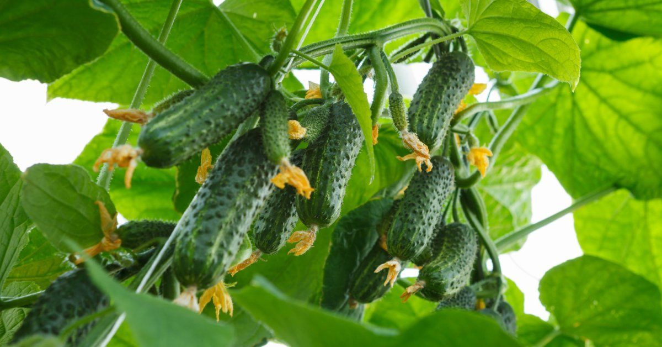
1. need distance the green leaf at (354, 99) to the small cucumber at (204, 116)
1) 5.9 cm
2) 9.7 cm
2
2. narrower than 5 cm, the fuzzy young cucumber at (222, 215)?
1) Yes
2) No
1
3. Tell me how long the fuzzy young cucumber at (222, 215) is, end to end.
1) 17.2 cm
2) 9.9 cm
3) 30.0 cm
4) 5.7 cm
2
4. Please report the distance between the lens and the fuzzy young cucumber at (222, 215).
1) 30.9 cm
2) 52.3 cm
2
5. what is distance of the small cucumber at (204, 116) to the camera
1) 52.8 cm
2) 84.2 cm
1
